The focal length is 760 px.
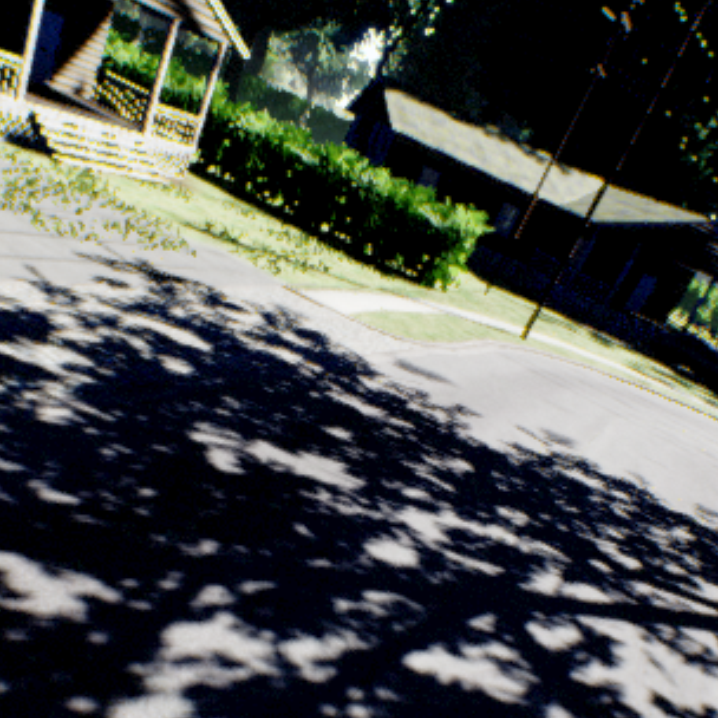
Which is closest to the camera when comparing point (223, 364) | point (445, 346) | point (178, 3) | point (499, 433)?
point (223, 364)

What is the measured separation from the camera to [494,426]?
15.3 m

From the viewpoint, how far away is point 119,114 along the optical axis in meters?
28.9

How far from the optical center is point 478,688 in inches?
264

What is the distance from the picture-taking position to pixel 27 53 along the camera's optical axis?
2061cm

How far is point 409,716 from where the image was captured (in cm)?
591

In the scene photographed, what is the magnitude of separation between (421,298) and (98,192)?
10466mm

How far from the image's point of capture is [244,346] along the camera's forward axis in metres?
13.1

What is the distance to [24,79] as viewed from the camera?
20.8 meters

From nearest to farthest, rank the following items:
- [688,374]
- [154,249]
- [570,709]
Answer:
[570,709]
[154,249]
[688,374]

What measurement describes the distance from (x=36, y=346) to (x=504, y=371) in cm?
1362

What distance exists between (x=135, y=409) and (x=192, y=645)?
163 inches

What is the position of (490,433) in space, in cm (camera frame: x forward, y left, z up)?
(1464, -249, -152)

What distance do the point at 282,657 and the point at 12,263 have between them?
9.01 metres

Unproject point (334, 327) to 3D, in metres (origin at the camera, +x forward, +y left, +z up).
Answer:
(17.13, 0.59, 0.57)

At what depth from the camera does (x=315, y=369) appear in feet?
45.1

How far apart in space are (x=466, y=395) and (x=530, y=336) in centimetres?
1185

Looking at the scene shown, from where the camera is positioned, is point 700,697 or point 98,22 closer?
point 700,697

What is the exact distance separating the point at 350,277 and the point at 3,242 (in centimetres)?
1238

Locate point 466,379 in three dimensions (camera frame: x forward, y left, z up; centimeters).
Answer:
(1798, -246, -60)

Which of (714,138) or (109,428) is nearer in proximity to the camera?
(109,428)

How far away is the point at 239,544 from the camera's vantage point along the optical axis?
7295 millimetres

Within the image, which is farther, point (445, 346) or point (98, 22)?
point (98, 22)
